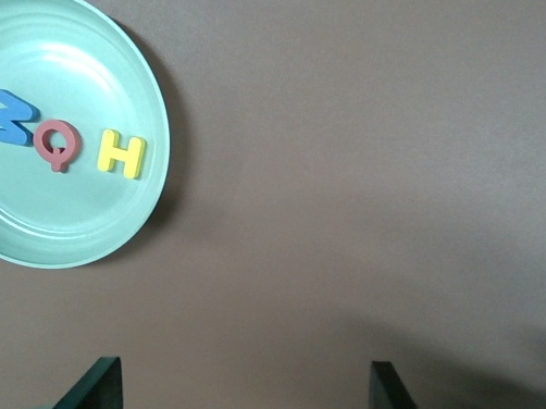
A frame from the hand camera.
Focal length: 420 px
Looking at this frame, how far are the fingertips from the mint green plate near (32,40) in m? 0.294 metres
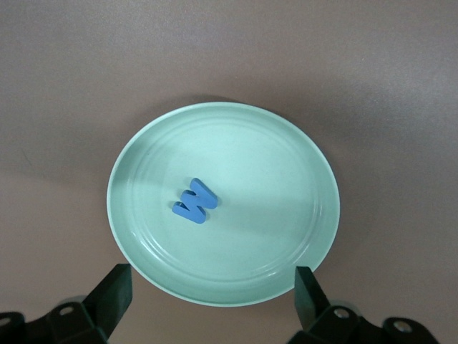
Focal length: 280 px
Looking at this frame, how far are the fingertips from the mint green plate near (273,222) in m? 0.114 metres
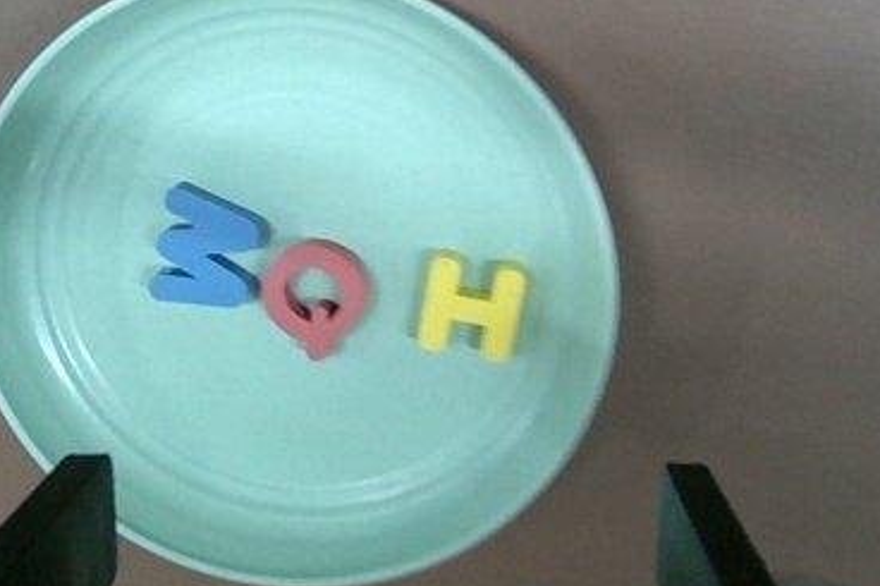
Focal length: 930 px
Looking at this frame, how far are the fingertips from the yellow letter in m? 0.131 metres
